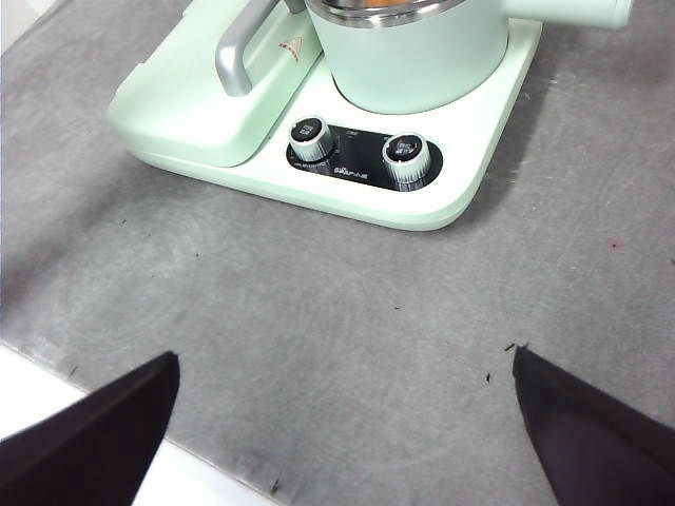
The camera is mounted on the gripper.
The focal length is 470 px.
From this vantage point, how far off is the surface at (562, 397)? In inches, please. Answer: Looks like 3.8 inches.
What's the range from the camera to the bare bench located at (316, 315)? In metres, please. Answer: Close to 0.378 metres.
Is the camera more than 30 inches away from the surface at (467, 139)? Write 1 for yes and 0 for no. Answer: 0
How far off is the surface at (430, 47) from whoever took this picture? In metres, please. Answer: It's roughly 0.335 metres from the lens.
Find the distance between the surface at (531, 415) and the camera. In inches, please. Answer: I'd say 4.4 inches.
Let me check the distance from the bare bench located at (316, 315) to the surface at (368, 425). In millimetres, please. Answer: Somewhere around 94 millimetres.
